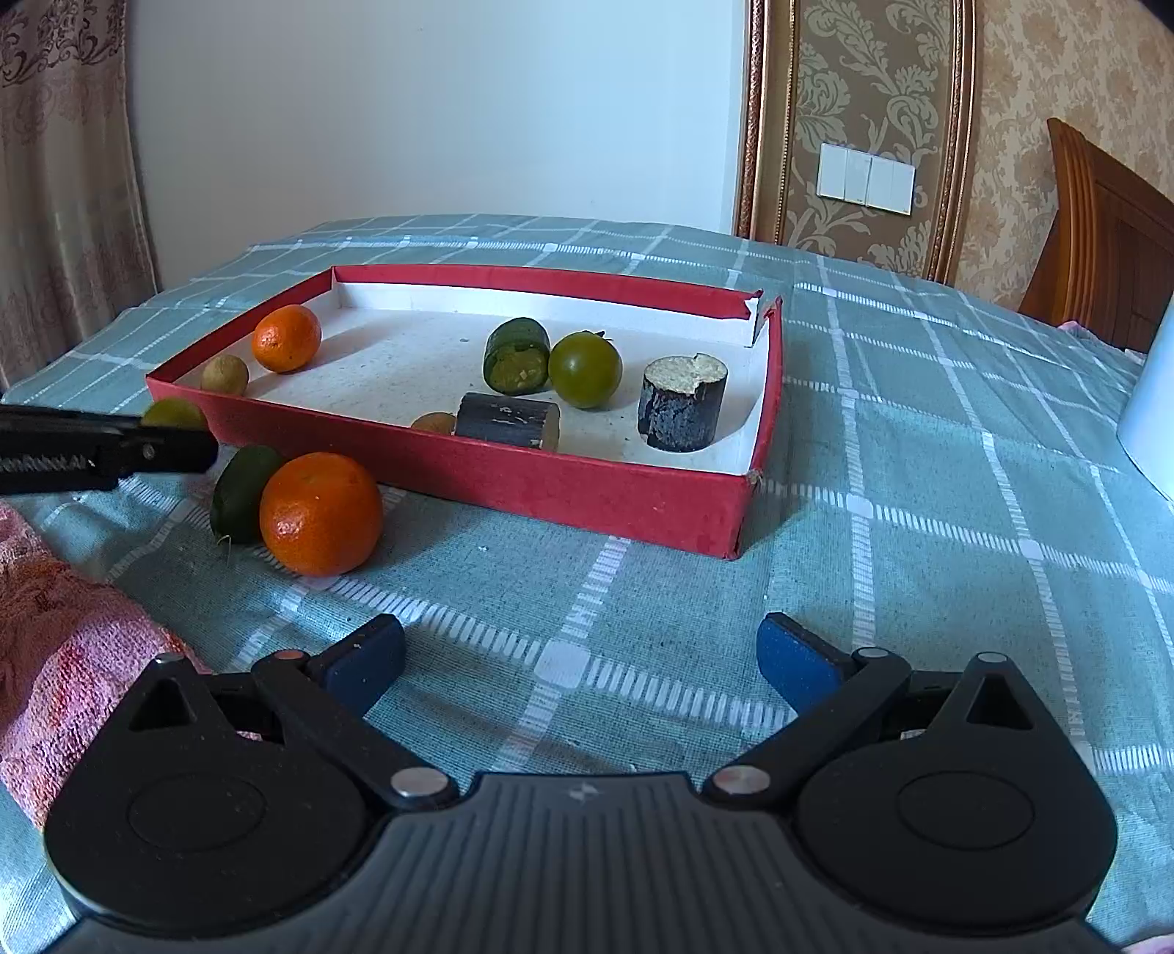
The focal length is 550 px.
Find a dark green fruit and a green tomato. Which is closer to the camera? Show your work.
Dark green fruit: pixel (246, 475), depth ≈ 17.7 cm
Green tomato: pixel (585, 369), depth ≈ 24.2 cm
Comparison: 17.7 < 24.2
Answer: dark green fruit
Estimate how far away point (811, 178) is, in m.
0.701
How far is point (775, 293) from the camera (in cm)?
41.7
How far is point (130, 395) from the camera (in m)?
0.293
